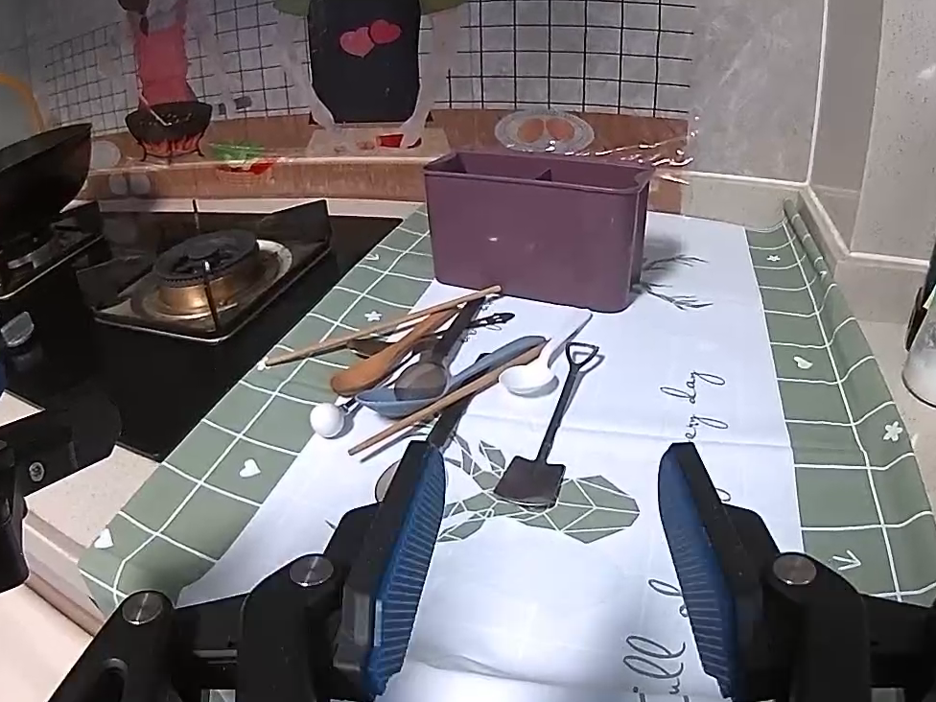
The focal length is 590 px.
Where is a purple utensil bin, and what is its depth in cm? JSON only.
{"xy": [539, 230], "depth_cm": 47.3}
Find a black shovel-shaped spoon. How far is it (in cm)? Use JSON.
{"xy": [549, 434], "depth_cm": 35.7}
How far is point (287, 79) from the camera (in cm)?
70.0
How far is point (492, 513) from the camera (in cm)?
30.3
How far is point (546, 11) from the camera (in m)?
0.604
